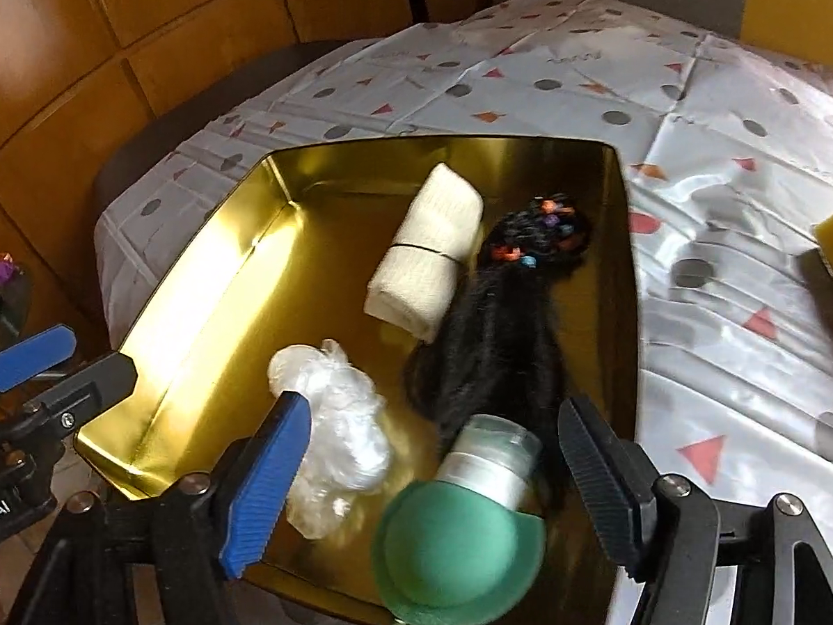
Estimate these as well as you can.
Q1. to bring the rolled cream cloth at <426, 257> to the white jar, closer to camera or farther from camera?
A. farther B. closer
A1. B

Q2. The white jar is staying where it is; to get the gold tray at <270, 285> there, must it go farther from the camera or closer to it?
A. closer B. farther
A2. A

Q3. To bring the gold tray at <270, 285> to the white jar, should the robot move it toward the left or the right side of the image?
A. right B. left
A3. A

